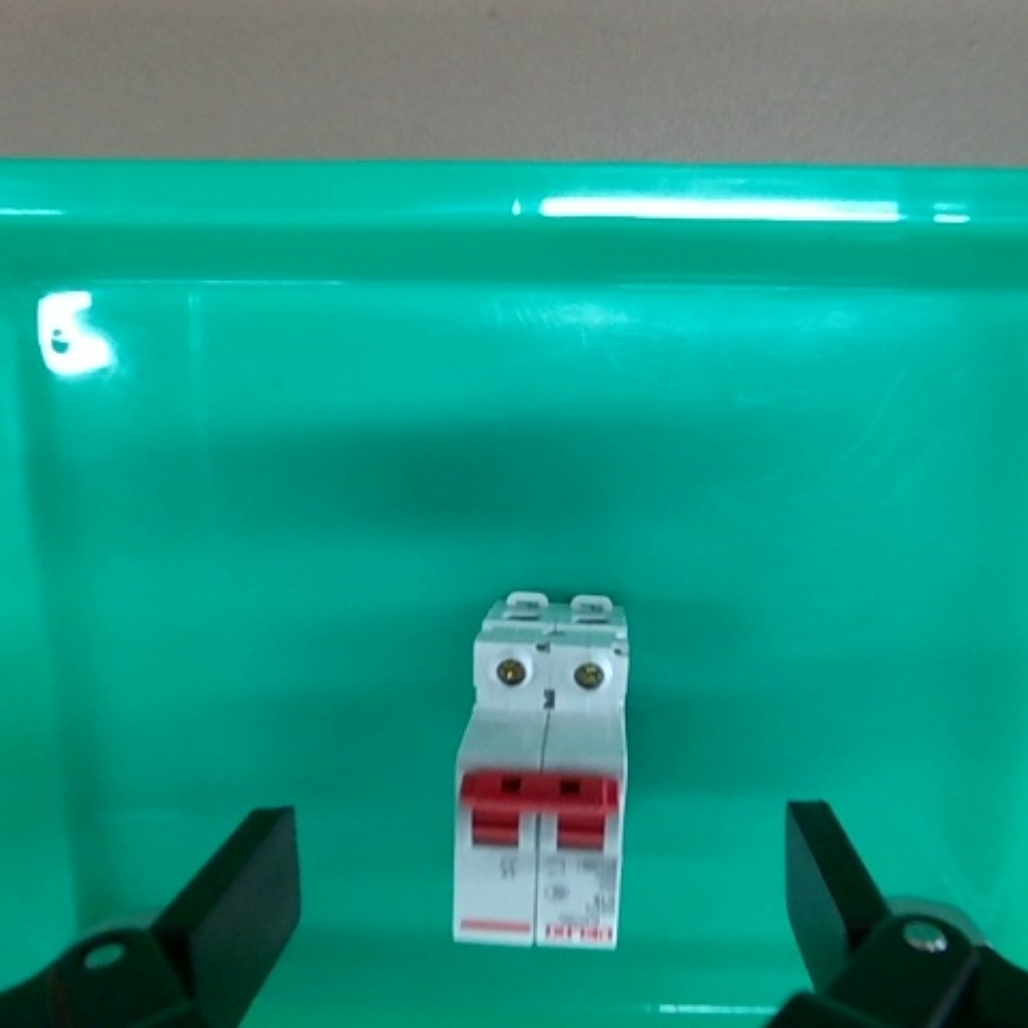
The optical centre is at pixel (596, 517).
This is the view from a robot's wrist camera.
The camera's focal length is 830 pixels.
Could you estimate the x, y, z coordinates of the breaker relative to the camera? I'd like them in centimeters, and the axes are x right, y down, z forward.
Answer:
-1.2, 5.0, 17.3
